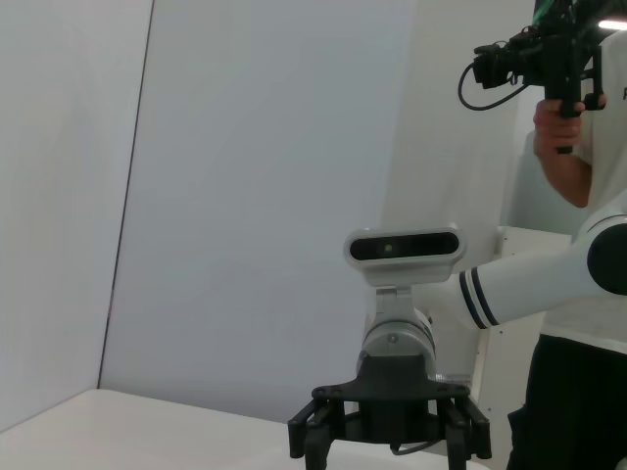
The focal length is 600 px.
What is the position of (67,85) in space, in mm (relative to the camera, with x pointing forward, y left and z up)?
(699, 278, 177)

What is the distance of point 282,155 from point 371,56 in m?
0.20

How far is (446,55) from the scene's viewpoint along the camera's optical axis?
1817mm

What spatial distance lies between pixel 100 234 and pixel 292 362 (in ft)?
1.06

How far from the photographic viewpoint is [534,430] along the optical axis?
1.10m

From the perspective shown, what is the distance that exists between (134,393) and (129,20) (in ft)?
1.74

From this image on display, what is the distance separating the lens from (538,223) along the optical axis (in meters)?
2.90

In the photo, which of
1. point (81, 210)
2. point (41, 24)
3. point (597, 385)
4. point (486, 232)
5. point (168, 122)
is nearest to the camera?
point (41, 24)

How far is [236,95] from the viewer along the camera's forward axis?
880mm

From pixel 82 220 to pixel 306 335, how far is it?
34.4 cm

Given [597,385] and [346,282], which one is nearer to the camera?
[346,282]

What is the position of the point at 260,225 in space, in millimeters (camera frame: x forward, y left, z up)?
(871, 69, 18)

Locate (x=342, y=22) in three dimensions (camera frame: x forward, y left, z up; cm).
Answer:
(88.0, -5.2, 31.7)

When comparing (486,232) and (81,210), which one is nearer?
(81,210)

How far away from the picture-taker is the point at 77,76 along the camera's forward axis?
72.1 centimetres

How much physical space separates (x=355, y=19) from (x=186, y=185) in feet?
1.14

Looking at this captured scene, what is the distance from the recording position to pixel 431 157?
5.977 feet

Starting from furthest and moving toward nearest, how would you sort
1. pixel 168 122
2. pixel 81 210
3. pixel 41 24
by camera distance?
pixel 168 122
pixel 81 210
pixel 41 24

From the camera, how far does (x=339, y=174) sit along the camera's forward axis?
2.856 ft

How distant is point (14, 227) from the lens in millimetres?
638

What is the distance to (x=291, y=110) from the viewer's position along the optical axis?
87.6cm

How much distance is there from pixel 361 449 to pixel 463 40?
1.40m

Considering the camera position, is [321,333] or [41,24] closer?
[41,24]
